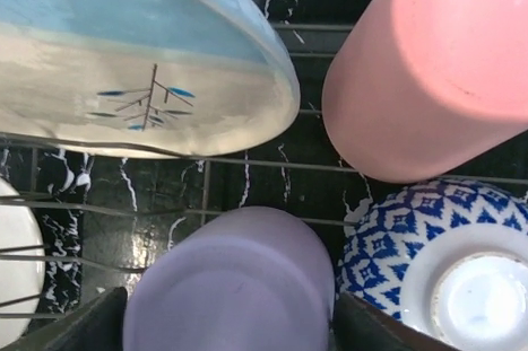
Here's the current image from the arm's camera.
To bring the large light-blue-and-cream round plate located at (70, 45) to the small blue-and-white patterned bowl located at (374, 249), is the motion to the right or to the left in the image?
right
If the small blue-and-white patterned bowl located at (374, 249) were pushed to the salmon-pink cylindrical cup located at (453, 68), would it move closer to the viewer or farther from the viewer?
closer
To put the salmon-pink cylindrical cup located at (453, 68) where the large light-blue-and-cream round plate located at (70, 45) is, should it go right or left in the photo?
left
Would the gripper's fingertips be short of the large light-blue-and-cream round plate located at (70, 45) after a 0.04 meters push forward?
yes
